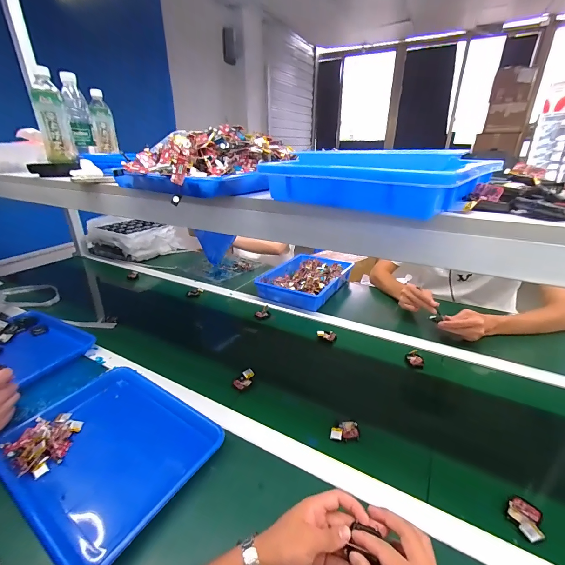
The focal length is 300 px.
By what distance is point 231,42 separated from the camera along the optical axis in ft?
7.54

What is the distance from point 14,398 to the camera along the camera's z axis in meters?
0.52

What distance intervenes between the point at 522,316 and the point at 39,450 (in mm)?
1079

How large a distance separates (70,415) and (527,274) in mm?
749

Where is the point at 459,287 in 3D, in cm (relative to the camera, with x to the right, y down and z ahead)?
(59.9, 1.7, 102.3)

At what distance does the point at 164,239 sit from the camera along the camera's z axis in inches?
54.60

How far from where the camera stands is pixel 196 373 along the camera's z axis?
3.309ft

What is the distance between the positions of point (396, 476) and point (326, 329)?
38.7cm

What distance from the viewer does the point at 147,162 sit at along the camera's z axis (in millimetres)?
414

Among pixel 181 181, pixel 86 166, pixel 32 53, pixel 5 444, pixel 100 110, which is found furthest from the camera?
pixel 32 53

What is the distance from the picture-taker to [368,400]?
796mm

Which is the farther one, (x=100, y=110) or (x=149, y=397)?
(x=100, y=110)

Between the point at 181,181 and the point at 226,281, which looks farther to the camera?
the point at 226,281

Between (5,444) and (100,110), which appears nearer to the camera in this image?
(5,444)

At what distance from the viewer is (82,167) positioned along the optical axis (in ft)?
1.96

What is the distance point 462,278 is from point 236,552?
0.99 metres

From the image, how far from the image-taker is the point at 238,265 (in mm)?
1231

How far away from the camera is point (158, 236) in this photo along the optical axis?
4.440ft

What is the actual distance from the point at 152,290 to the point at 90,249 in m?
0.34

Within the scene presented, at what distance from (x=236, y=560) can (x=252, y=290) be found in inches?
32.40

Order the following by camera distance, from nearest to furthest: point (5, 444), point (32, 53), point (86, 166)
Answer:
point (5, 444)
point (86, 166)
point (32, 53)

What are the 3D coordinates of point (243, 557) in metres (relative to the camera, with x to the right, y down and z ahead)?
(-0.044, 0.308, 0.337)

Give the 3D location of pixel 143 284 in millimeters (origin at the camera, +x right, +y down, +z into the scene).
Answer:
(-601, 9, 1300)
